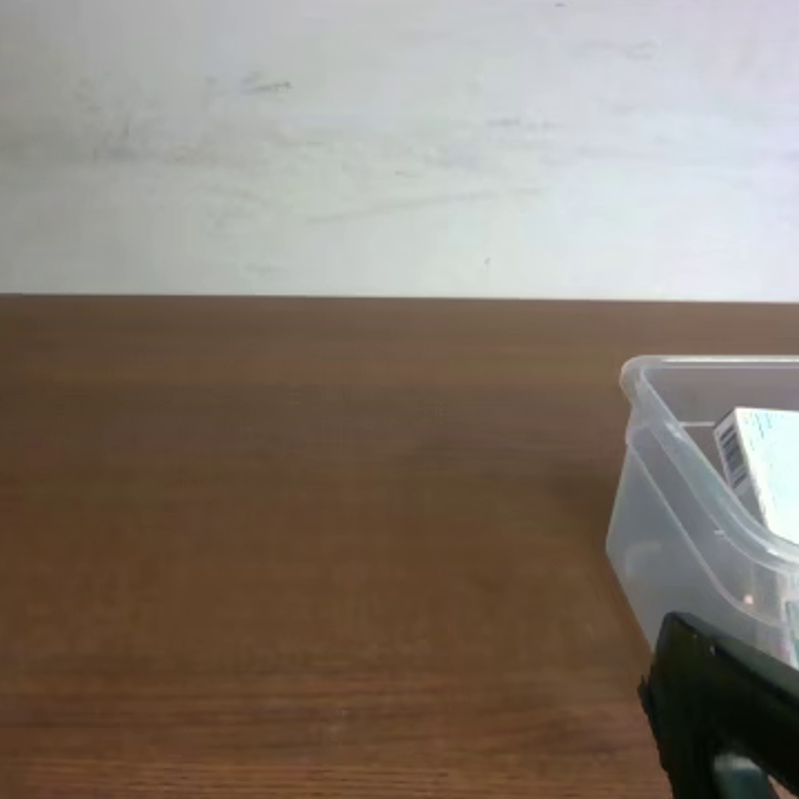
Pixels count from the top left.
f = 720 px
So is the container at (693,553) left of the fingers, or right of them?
I'd say right.
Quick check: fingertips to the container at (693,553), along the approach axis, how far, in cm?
Roughly 13.3 cm ahead of the tips.
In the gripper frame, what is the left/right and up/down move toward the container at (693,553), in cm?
Move 13.7 cm to the right and 8.8 cm down.
